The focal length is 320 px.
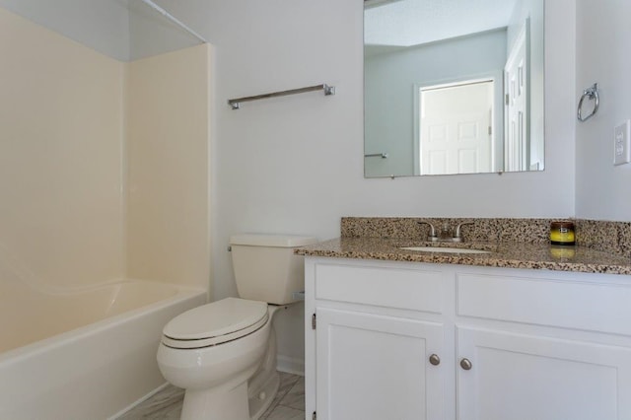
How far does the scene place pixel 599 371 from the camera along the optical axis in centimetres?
83

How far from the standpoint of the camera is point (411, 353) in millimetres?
1033

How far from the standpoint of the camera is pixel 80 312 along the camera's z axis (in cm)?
194

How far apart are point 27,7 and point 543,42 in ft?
8.63

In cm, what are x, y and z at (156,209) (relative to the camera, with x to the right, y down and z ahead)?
(-106, 0, 216)

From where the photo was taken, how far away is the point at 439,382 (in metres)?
1.00

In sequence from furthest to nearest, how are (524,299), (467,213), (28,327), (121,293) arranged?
(121,293), (28,327), (467,213), (524,299)

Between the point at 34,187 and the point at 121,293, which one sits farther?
the point at 121,293

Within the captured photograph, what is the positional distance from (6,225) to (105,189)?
0.56 meters

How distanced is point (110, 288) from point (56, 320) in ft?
1.04

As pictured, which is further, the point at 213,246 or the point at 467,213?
the point at 213,246

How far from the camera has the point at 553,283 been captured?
2.84 feet

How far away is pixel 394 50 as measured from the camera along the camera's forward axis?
1.61 meters

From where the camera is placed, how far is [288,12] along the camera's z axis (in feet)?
5.97

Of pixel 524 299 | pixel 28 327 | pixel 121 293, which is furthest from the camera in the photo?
pixel 121 293

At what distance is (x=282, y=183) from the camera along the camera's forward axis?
1.83m

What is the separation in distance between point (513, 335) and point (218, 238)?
1.62 m

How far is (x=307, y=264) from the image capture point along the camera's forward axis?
119cm

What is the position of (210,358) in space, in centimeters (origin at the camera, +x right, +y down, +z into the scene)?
(-38, 54, 117)

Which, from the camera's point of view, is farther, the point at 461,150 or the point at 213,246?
the point at 213,246

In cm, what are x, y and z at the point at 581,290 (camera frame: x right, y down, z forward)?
(69, 21, 84)

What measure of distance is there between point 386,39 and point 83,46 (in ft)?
6.10

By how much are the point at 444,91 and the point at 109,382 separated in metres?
2.00
